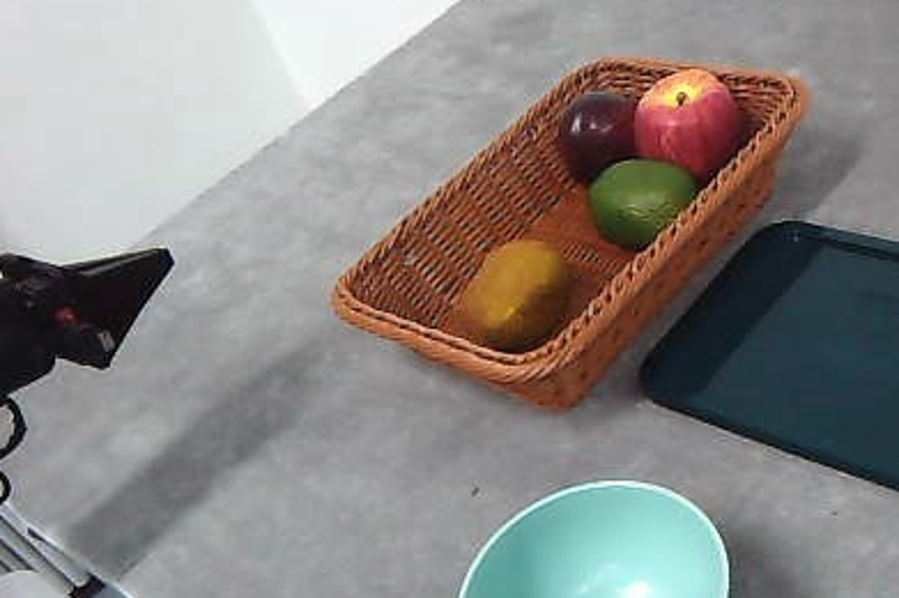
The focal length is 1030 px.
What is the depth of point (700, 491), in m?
0.53
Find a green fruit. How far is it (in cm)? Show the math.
Pixel: (638, 196)
Edge pixels: (600, 232), (668, 164)
Span in pixels = √((668 - 600)² + (232 - 164)²) = 96 px
Actual span ≈ 6.0 cm
Depth = focal length × actual span / span in pixels = 1030 × 6.0 / 96 = 64.4 cm
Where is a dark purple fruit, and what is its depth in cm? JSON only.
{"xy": [596, 127], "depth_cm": 68.2}
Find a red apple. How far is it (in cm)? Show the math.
Pixel: (688, 120)
Edge pixels: (642, 99), (739, 142)
Span in pixels = √((739 - 642)² + (142 - 99)²) = 106 px
Actual span ≈ 6.8 cm
Depth = focal length × actual span / span in pixels = 1030 × 6.8 / 106 = 66.1 cm
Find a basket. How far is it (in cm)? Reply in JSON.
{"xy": [516, 189], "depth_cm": 71.2}
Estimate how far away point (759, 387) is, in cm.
56.7
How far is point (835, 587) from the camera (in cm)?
47.2
